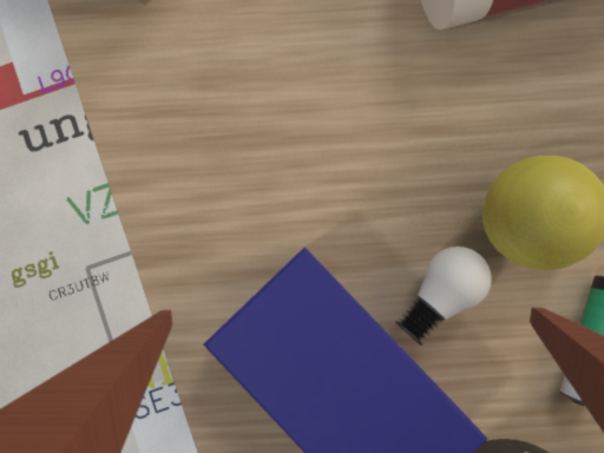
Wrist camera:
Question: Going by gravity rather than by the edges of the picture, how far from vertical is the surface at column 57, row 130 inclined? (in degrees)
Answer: Approx. 90 deg

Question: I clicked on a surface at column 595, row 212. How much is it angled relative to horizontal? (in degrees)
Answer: Approx. 22 deg

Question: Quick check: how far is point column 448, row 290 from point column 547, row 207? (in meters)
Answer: Approx. 0.045 m

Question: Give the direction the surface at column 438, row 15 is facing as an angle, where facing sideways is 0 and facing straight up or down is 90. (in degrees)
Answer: Approx. 0 deg

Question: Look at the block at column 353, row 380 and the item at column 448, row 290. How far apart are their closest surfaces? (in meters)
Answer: Approx. 0.005 m

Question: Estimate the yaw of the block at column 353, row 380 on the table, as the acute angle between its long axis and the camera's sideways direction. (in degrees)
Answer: Approx. 46 deg

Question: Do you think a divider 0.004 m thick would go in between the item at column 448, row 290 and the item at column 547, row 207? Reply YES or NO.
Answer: YES

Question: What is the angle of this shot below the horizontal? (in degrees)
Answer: Approx. 88 deg

